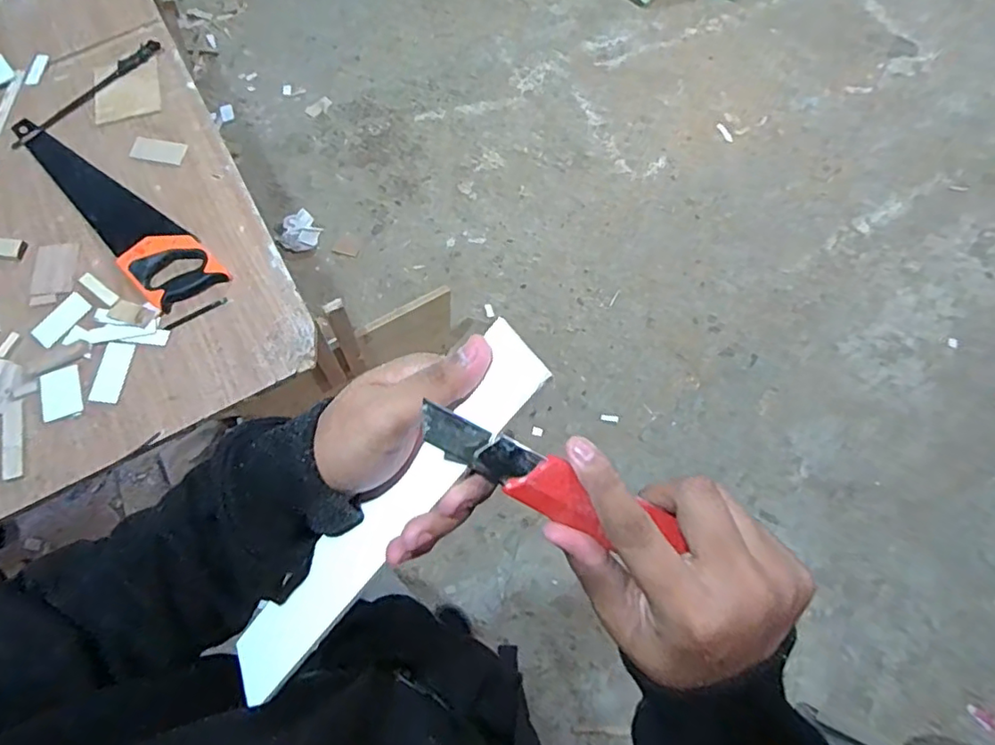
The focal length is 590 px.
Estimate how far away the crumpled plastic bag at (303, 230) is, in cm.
178.9
